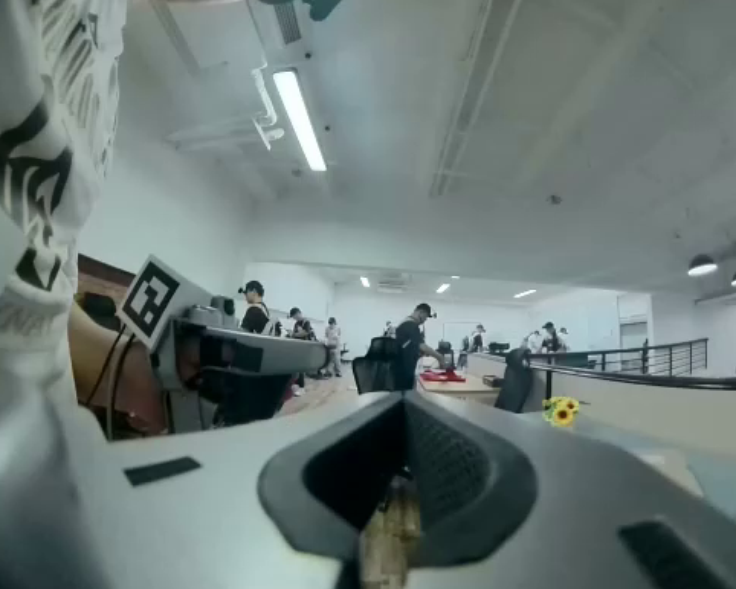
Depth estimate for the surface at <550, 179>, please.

2.52 metres from the camera.

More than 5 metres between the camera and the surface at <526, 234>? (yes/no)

no

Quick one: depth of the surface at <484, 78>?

1.38 metres.

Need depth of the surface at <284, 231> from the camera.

3.40 metres, roughly.

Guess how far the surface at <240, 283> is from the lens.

Roughly 3.42 metres from the viewpoint.

